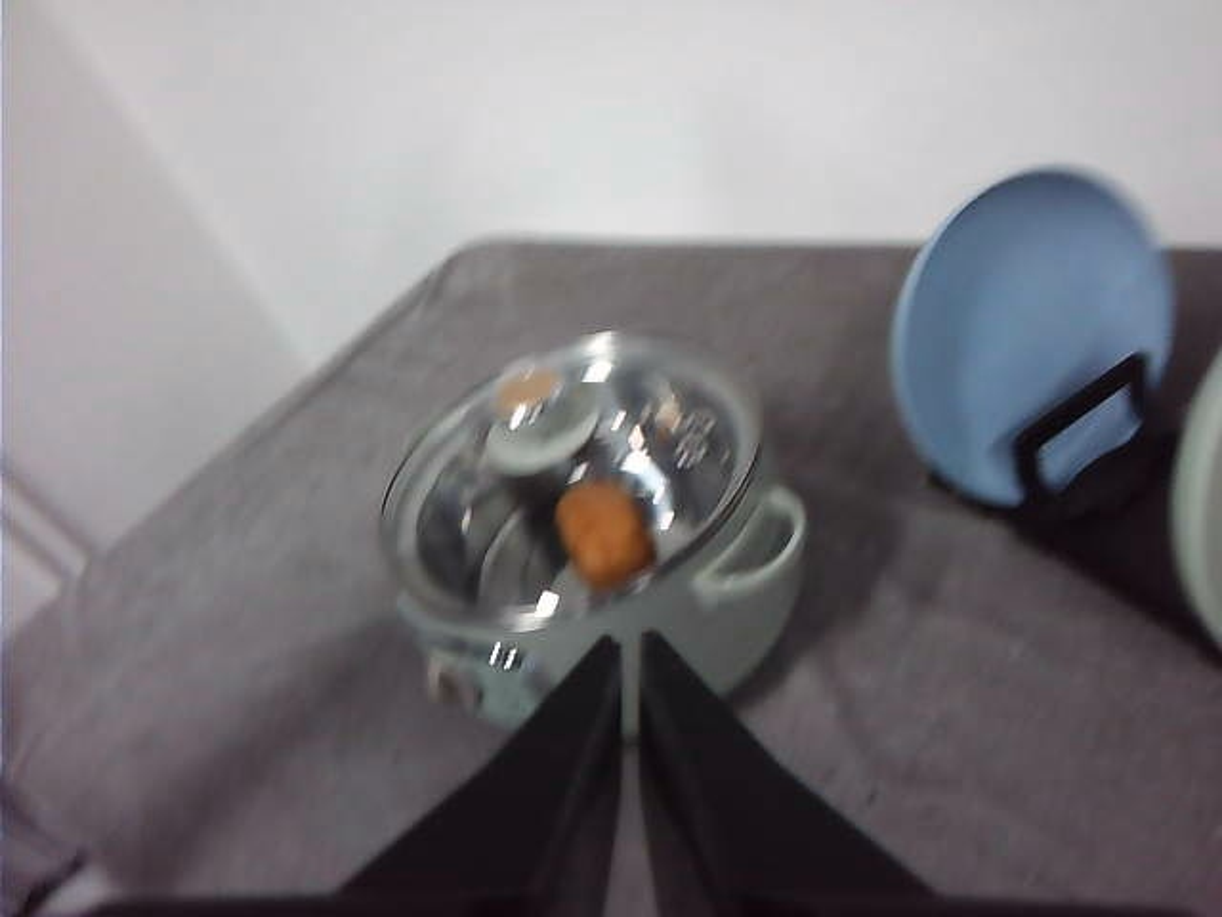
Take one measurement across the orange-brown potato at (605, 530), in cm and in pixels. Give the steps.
Actual size ≈ 4.7 cm
Edge pixels: (568, 549), (638, 514)
Size in the image = √((638 - 568)² + (549 - 514)²) = 78 px
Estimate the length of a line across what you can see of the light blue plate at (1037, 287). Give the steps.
Actual size ≈ 19.2 cm
Edge pixels: (908, 427), (1141, 223)
Size in the image = √((1141 - 908)² + (427 - 223)²) = 310 px
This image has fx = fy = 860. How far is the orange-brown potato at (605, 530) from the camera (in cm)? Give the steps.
Depth = focal length × actual size / size in the image = 860 × 4.7 / 78 = 51.8 cm
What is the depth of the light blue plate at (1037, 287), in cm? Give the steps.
Depth = focal length × actual size / size in the image = 860 × 19.2 / 310 = 53.3 cm
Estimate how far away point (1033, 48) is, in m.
0.66
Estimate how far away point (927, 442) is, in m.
0.50
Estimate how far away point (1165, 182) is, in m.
0.68
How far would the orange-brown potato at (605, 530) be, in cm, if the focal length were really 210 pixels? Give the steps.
Depth = focal length × actual size / size in the image = 210 × 4.7 / 78 = 12.7 cm
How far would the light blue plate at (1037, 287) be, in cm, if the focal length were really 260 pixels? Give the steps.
Depth = focal length × actual size / size in the image = 260 × 19.2 / 310 = 16.1 cm
